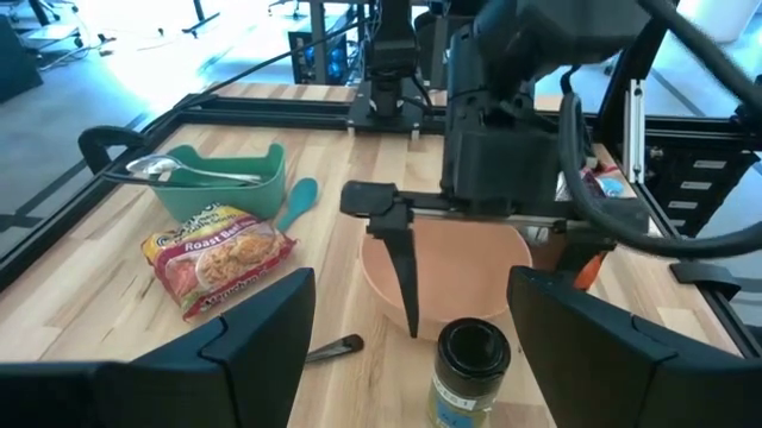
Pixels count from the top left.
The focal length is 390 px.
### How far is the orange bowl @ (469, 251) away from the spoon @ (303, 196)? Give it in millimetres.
about 233 millimetres

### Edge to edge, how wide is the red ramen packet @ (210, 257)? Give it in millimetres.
about 115 millimetres

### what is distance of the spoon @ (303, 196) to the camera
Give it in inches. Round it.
about 20 inches

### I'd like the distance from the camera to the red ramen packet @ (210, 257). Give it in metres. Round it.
about 0.37 metres

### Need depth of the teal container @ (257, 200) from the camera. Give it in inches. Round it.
about 18 inches

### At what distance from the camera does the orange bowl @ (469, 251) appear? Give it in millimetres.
about 396 millimetres

